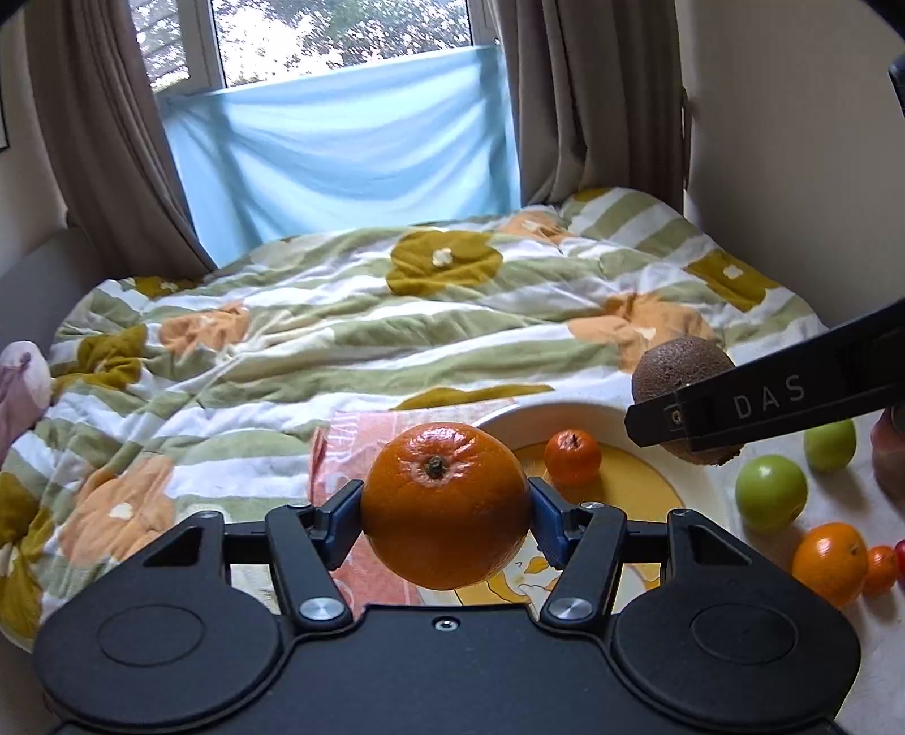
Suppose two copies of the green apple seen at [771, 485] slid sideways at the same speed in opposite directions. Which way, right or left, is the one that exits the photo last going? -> left
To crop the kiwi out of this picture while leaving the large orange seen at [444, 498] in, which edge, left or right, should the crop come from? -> right
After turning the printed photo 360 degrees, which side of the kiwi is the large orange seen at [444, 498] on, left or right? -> left
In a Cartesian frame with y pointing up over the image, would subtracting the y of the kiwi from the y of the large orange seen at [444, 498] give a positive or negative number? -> negative
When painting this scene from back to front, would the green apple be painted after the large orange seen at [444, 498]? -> no
